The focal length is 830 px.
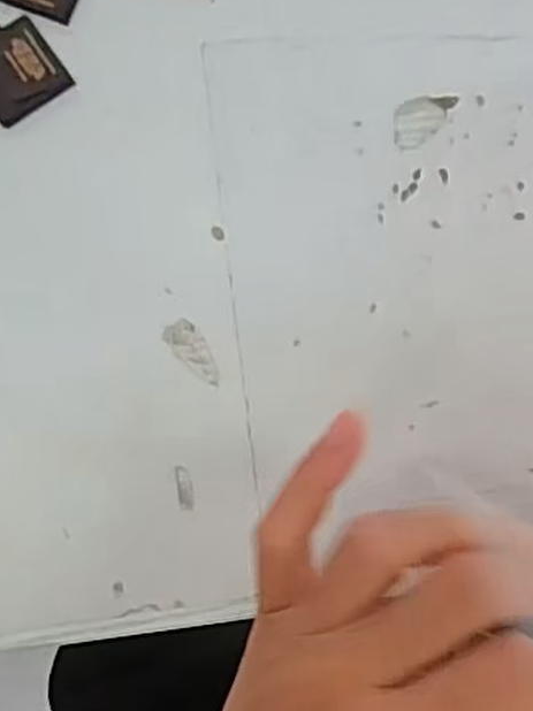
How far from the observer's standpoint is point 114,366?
341mm

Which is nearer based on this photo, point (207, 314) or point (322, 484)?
point (322, 484)

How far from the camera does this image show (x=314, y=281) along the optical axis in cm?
34.3

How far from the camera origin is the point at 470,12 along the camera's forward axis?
366 mm

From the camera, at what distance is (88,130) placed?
36.3cm

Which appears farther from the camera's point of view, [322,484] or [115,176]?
[115,176]

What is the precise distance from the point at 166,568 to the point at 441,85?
8.94 inches

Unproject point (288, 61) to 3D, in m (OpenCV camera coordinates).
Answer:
(0.011, -0.119, 0.364)

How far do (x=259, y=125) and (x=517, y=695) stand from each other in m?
0.26

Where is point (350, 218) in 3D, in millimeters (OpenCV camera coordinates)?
(35, -55, 347)

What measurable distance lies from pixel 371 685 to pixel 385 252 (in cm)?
20.1

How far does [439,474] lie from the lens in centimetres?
32.1

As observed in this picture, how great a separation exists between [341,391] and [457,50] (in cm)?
15.3

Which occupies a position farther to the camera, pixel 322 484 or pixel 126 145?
pixel 126 145

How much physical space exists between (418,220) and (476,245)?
26 millimetres

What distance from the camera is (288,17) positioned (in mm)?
368

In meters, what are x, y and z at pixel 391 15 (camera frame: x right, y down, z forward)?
(0.054, -0.141, 0.368)

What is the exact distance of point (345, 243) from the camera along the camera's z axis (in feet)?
1.13

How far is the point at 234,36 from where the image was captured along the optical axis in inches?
14.47

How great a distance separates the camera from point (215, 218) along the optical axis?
0.35 meters

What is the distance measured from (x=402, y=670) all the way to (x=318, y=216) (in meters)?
0.21
